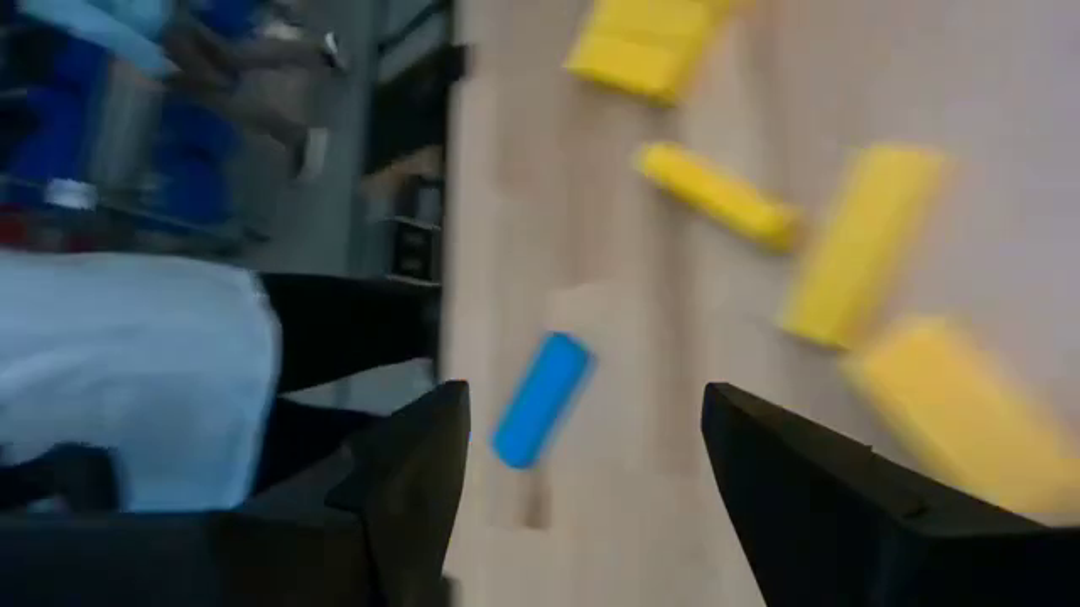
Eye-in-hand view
In a horizontally flipped copy of this photo, which side would the blue block at [561, 368] be on compared with the short yellow block at [972, 427], right or left?
Answer:
right
If I drag the short yellow block at [972, 427] straight toward the blue block at [561, 368], which way does it move in the image, left or right?
Answer:
left
Relative to the short yellow block at [972, 427], does the blue block at [561, 368] belong to the background or the foreground of the shot?
Answer:
the background
